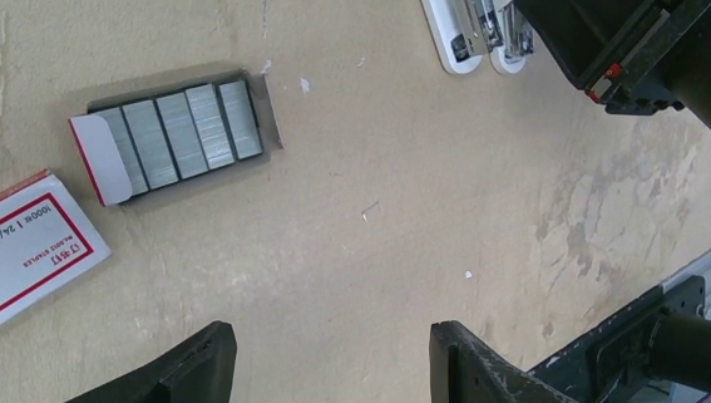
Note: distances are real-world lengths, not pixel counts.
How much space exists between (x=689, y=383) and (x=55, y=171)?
50.1cm

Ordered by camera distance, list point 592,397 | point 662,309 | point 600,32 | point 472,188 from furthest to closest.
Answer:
point 662,309 > point 592,397 > point 472,188 > point 600,32

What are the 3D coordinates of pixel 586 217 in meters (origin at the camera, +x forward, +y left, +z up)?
(0.426, -0.184, -0.014)

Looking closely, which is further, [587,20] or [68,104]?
[587,20]

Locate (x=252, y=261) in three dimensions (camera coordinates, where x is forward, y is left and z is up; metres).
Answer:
(0.261, 0.050, -0.030)

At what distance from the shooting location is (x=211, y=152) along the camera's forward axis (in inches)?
9.40

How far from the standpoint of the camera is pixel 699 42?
0.23 meters

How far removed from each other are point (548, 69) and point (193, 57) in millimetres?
252

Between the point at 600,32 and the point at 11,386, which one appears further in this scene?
the point at 600,32

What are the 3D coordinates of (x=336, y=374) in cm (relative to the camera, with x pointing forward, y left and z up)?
(29.6, 1.1, -9.7)

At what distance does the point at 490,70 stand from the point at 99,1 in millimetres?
227

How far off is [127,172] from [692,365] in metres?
0.47

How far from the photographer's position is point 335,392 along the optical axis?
11.65 inches

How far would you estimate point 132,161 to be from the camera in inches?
8.50

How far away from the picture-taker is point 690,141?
1.697ft

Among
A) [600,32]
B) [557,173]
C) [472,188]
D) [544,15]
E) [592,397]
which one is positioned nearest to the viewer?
[600,32]

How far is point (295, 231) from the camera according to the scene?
0.27 m

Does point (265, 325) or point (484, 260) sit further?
point (484, 260)

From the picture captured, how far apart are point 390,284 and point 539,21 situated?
0.17m

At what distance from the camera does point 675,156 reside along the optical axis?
1.647ft

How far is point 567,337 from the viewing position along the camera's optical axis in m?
0.43

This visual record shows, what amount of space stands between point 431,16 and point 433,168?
85 mm

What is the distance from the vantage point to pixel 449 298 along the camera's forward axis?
1.125 feet
